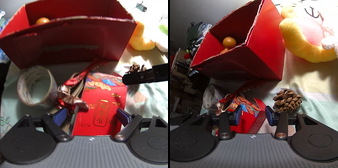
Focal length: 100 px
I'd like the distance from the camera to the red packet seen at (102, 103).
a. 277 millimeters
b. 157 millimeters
b. 157 millimeters
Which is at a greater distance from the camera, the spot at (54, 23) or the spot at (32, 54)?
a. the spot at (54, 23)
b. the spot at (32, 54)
b. the spot at (32, 54)
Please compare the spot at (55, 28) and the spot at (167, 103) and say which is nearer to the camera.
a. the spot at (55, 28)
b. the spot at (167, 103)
a. the spot at (55, 28)
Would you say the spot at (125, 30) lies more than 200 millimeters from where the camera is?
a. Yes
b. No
b. No
